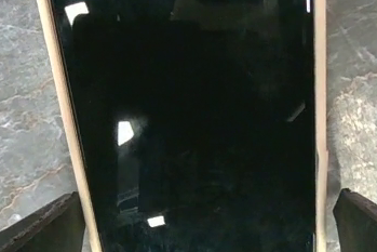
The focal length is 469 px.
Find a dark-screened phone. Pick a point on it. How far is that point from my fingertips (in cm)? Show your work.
Where the fingertips would meet: pixel (211, 205), depth ≈ 14.9 cm
Dark-screened phone: pixel (189, 103), depth ≈ 13.4 cm
Ahead = object depth - fingertip depth = 13.4 - 14.9 = -1.5 cm
Right of the fingertips ≈ -0.6 cm
Down from the fingertips ≈ -3.1 cm
Total distance = √(ahead² + right² + down²) = √((-1.5)² + (-0.6)² + (-3.1)²) = 3.5 cm
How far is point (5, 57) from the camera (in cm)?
14.0
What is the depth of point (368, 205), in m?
0.129
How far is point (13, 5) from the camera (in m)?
0.134
